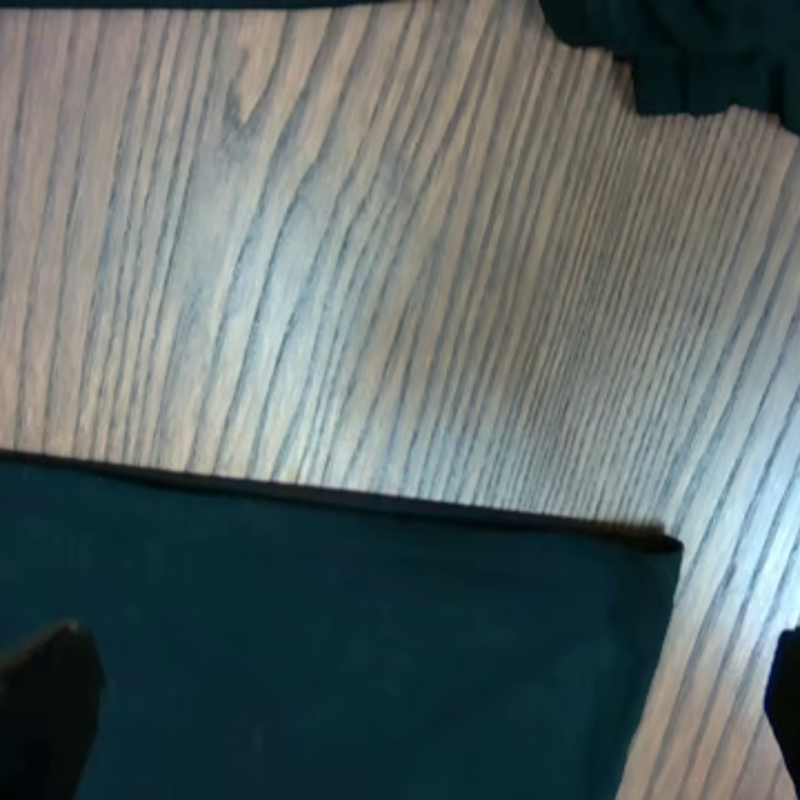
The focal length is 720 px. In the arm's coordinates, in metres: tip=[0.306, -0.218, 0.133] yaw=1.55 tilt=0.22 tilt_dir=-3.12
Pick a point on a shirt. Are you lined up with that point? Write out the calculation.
Shirt: pixel (630, 570)
Going straight down, the gripper lands at: (439, 413)
Gap right in the image ≈ 0.063 m
Gap up in the image ≈ -0.053 m
Image right, in the arm's axes = (cos(yaw), sin(yaw)) = (cos(1.55), sin(1.55)) = (0.021, 1.000)
Image up, in the arm's axes = (-sin(yaw), cos(yaw)) = (-1.000, 0.021)
Move = gap right · image right + gap up · image up = 0.063 · (0.021, 1.000) + (-0.053) · (-1.000, 0.021) = (0.054, 0.062) m
Target = tip + move = (0.306, -0.218) + (0.054, 0.062) = (0.360, -0.156) m
Length of the move = √(0.054² + 0.062²) = 0.082 m
Lined up (within 0.02 m)? 0.082 ≥ 0.02, so no
